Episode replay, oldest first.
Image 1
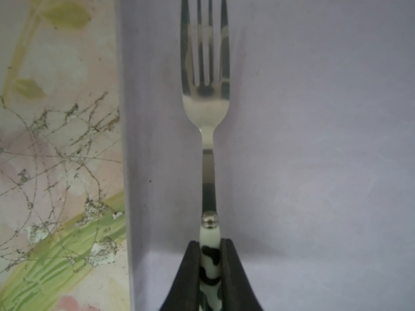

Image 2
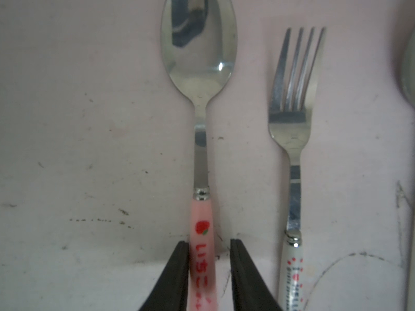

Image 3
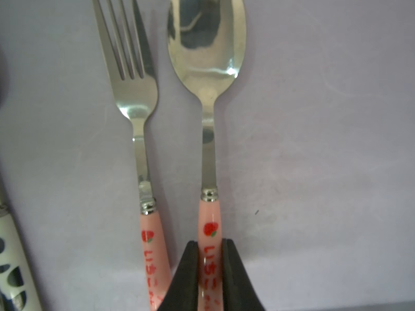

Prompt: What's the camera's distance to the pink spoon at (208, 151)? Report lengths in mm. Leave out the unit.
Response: 91

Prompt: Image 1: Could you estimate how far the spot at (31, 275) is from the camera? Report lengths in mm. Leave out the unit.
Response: 143

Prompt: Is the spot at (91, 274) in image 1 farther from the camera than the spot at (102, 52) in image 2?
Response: Yes

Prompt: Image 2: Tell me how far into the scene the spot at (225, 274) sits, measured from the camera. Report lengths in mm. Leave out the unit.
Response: 104

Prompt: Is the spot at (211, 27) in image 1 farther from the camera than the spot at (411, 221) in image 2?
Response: No

